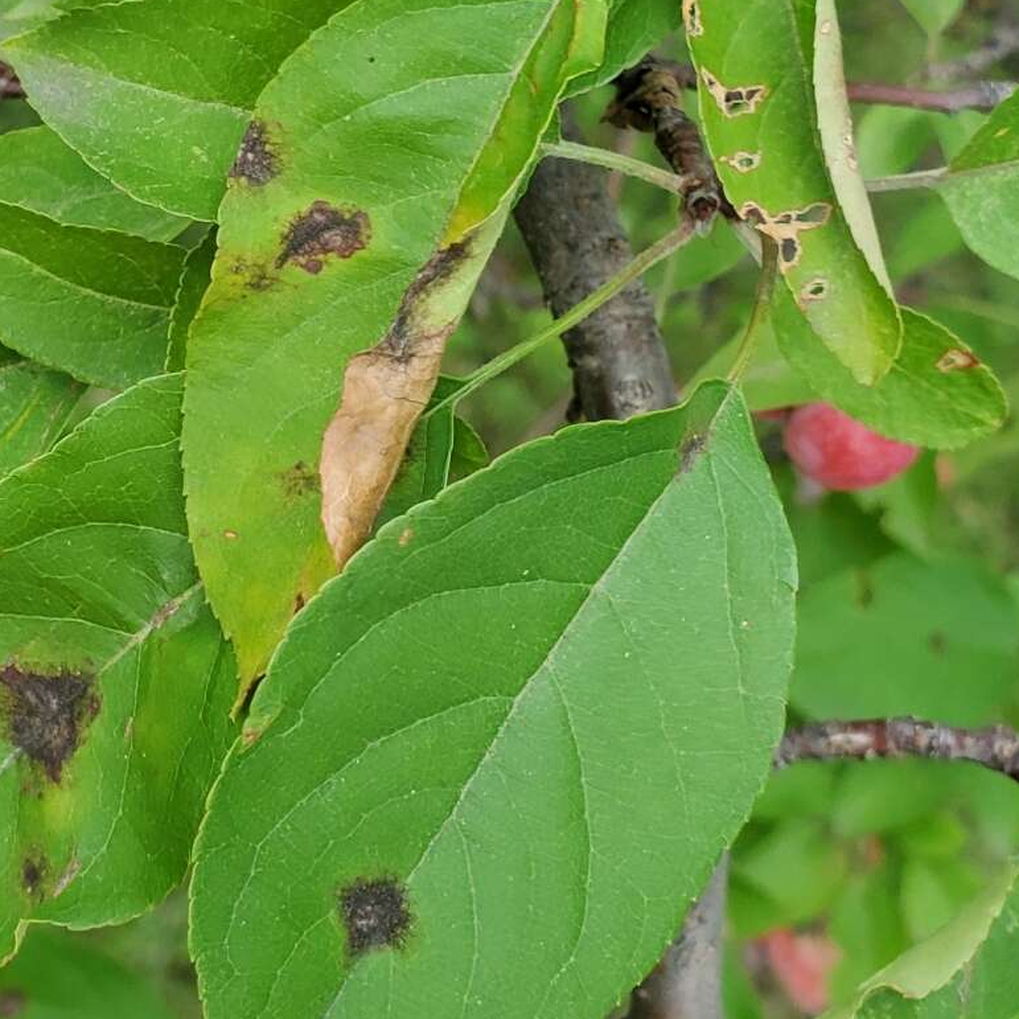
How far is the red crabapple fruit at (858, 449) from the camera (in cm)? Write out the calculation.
Edges: (788, 414), (907, 472)
Actual size ≈ 2.0 cm
Size in pixels = √((907 - 788)² + (472 - 414)²) = 132 px
Focal length ≈ 2610 px
Depth = focal length × actual size / size in pixels = 2610 × 2.0 / 132 = 39.5 cm
